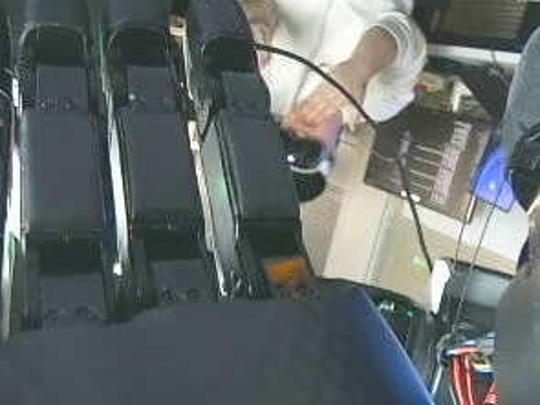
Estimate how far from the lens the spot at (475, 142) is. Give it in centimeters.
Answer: I'd say 181.6 cm.
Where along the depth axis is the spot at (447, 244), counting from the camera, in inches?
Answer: Roughly 73.3 in.
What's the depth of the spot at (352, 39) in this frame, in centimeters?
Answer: The depth is 134.5 cm.
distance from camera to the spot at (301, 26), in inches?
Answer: The spot at (301, 26) sits about 53.2 in away.
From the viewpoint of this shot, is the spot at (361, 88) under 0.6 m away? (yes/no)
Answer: no
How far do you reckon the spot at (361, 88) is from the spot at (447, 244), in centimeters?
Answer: Somewhere around 76.9 cm.
